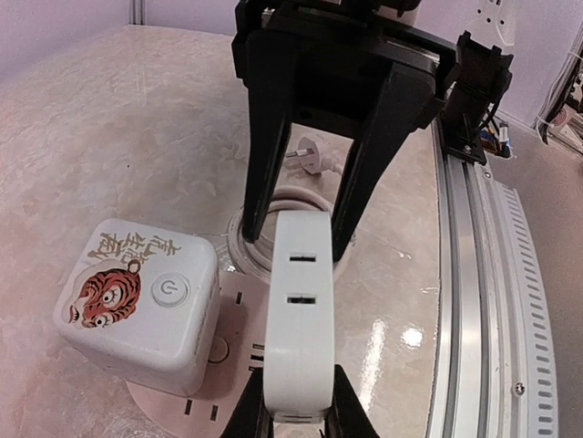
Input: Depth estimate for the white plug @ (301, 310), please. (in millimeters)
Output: 76 millimeters
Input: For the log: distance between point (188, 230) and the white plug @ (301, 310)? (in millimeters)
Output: 182 millimeters
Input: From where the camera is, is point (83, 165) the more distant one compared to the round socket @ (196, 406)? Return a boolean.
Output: True
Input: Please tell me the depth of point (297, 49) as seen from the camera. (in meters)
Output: 0.113 meters
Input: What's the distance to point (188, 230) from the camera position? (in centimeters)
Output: 23.8 centimeters
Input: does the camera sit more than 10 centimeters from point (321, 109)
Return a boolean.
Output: True
